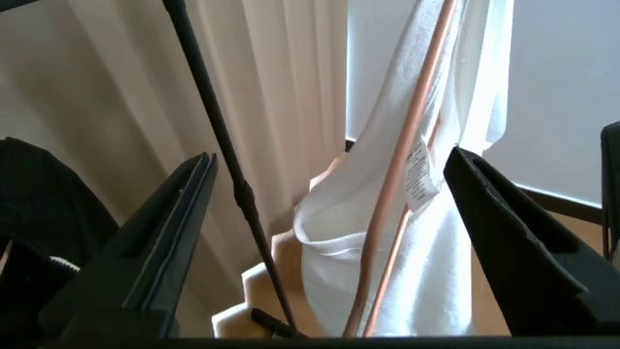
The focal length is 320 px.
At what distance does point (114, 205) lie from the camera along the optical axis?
65.6 cm

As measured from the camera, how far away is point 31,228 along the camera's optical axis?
1.058 ft

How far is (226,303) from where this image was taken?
1195 millimetres

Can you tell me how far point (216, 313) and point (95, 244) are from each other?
863mm

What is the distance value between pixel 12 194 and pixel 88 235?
116mm

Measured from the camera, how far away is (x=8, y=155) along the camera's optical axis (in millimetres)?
339

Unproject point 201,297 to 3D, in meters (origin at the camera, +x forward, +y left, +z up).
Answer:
(1.052, 0.367, -0.418)

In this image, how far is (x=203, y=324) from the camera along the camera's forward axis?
3.716 feet

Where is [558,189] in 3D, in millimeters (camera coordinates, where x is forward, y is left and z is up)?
(1289, -1046, -64)

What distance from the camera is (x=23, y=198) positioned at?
331 mm

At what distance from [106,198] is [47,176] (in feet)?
0.916

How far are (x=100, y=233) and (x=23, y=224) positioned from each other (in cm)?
14.1

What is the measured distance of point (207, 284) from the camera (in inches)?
41.37

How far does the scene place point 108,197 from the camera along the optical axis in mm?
637

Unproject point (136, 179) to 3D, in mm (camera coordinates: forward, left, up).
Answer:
(671, 375, -12)

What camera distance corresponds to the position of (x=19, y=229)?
1.010ft

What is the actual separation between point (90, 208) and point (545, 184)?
5.165 ft
